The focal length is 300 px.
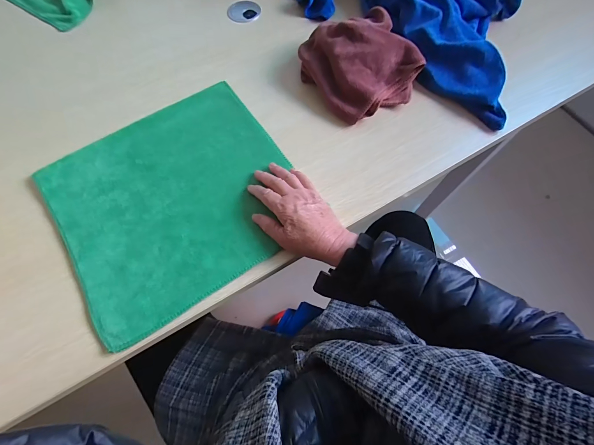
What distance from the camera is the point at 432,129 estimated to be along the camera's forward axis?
0.503 meters

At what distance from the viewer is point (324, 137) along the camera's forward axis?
1.592 feet

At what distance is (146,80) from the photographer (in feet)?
1.816

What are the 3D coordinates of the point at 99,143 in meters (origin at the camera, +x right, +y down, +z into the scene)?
(-0.321, -0.127, 0.470)

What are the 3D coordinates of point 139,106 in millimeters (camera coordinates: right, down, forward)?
(-286, -210, 528)

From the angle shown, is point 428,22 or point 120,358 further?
point 428,22

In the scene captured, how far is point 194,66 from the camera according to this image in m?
0.571

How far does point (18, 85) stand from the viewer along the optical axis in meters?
0.521

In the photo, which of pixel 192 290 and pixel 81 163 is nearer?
pixel 192 290

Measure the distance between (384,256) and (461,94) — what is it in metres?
0.363

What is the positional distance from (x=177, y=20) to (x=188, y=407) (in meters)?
0.734

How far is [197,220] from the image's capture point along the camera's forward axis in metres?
0.417

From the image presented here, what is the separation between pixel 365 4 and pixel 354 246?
566mm

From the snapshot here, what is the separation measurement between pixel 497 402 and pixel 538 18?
769 mm

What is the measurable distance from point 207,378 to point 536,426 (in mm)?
421

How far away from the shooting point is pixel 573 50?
530 millimetres

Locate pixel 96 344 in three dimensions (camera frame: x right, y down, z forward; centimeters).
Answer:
(-24.4, 14.9, 35.6)

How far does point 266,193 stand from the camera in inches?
15.67

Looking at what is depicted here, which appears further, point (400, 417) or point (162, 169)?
point (162, 169)

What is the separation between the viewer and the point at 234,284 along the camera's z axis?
1.266ft

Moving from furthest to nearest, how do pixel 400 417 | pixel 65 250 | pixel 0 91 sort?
pixel 0 91 > pixel 65 250 > pixel 400 417

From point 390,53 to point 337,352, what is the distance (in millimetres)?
475

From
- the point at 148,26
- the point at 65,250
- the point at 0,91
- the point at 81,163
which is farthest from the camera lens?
the point at 148,26
